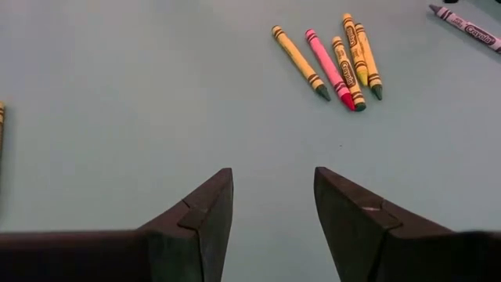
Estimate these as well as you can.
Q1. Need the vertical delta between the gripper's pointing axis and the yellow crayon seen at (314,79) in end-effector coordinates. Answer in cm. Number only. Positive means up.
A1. 3

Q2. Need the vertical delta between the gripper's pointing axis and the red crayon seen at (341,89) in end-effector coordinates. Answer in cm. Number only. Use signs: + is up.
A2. 2

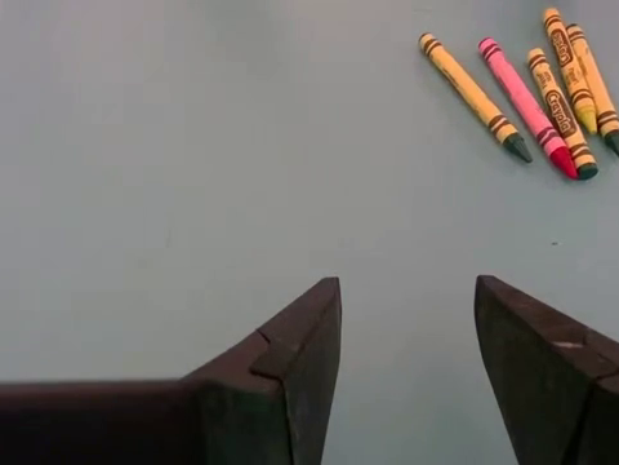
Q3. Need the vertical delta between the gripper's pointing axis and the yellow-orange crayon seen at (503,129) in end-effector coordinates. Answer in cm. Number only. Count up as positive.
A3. 3

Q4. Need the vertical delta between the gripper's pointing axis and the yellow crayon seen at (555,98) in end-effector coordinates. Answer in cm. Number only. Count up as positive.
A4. 5

